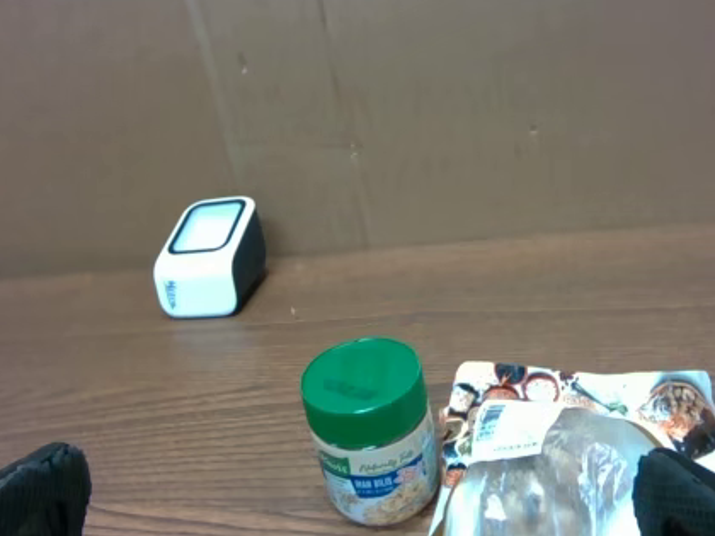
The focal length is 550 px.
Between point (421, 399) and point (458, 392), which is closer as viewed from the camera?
point (421, 399)

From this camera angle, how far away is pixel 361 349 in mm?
308

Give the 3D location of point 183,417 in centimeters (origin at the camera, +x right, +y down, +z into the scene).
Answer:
(-13.4, 11.5, 42.6)

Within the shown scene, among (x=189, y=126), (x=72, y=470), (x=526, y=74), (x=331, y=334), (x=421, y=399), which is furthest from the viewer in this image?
(x=189, y=126)

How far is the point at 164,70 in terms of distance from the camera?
622 millimetres

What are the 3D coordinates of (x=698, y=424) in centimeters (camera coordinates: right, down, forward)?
(15.4, 7.1, 24.2)

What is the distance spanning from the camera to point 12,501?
0.242 feet

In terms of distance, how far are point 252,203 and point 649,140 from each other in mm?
412

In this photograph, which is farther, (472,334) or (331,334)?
(331,334)

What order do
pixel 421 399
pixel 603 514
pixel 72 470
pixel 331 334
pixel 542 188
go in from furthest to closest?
pixel 542 188
pixel 331 334
pixel 421 399
pixel 603 514
pixel 72 470

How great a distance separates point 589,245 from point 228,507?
0.42m

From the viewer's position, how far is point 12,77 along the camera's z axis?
2.217 feet

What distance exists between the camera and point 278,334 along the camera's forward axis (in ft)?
1.69

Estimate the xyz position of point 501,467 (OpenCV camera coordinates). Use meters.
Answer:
(0.071, 0.098, 0.268)

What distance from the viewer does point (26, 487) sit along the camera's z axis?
0.252 feet

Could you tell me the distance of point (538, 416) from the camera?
0.27 metres

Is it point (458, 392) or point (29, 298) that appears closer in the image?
point (458, 392)

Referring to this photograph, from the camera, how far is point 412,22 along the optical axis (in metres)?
0.54

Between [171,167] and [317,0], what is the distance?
26.9cm

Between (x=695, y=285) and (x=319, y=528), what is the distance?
0.36 metres

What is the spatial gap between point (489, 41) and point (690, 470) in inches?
20.36

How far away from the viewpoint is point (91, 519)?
0.35 m

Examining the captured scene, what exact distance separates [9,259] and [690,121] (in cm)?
89.3
